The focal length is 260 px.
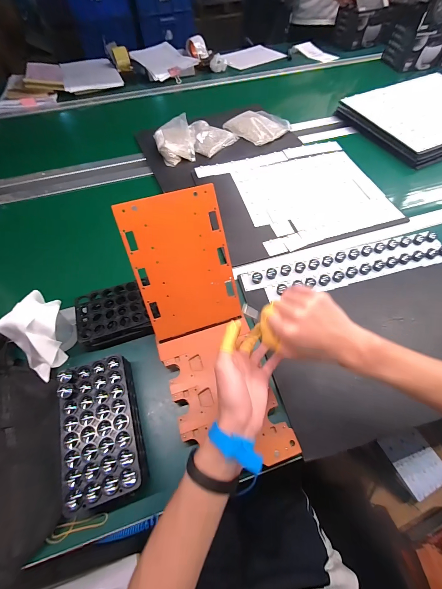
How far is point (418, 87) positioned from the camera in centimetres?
95.1

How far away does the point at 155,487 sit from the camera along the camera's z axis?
15.29 inches

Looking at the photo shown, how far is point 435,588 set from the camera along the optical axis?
644mm

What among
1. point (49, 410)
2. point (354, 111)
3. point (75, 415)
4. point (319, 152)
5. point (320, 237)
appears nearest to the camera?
point (75, 415)

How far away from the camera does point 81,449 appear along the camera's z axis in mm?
360

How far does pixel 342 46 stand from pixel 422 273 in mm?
1373

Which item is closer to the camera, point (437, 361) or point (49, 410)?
point (437, 361)

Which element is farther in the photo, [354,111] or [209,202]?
[354,111]

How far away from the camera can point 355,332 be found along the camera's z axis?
12.12 inches

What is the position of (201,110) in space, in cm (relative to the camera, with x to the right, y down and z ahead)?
(-12.1, -115.1, 159.9)

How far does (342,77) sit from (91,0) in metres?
1.648

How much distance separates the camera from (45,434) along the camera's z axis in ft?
1.363

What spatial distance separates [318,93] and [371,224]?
4.135 feet

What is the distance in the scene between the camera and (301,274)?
1.856ft

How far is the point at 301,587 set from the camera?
434mm

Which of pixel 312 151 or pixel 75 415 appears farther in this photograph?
pixel 312 151

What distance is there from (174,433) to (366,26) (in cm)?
178.8

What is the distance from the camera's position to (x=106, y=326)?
1.543 feet

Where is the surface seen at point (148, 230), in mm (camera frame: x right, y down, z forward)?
(-115, -102, 403)

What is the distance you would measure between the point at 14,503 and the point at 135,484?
20.1 cm

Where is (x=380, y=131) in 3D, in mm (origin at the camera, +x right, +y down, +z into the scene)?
(495, -505, 791)

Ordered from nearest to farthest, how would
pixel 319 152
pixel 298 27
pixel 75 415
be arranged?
pixel 75 415
pixel 319 152
pixel 298 27

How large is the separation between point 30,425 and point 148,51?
1517mm
